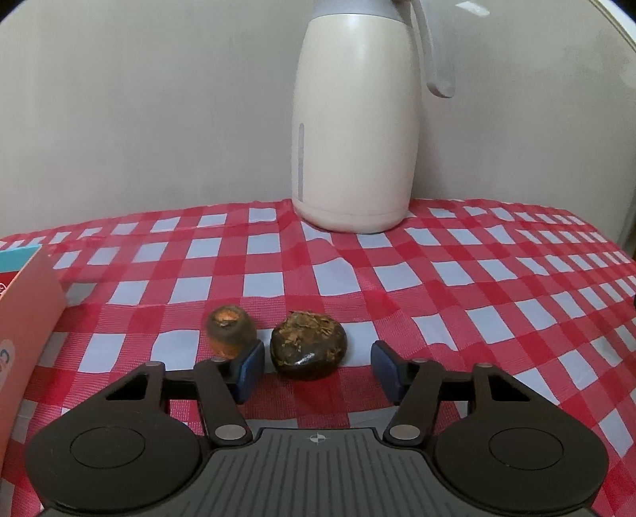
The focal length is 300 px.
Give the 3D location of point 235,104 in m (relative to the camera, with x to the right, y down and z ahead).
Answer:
(-0.103, -0.210, 0.314)

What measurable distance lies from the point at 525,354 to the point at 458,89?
0.36 meters

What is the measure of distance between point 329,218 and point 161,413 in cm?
23.7

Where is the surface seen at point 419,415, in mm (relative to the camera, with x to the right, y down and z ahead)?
(26, 36, 67)

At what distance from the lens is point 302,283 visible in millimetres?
220

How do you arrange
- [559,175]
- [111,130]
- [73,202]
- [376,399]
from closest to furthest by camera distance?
[376,399] < [111,130] < [73,202] < [559,175]

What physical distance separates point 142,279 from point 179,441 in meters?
0.20

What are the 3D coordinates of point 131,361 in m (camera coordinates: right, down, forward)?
(-0.115, 0.053, 0.151)

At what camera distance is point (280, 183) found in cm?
38.2

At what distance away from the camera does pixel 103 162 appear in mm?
315

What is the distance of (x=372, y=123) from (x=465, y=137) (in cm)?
24.2

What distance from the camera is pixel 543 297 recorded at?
0.697 feet

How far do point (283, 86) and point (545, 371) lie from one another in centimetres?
38.9

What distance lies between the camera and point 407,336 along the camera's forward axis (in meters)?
0.18

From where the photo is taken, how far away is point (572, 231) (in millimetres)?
343

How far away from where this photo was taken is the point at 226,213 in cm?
32.0

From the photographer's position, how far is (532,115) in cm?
35.4

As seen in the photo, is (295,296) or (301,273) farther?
(301,273)

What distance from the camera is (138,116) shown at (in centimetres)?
29.4

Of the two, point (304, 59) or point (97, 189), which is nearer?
point (304, 59)

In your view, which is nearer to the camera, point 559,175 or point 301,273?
point 301,273

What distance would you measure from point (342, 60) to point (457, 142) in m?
0.26

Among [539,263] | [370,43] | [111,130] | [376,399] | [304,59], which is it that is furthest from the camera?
[111,130]
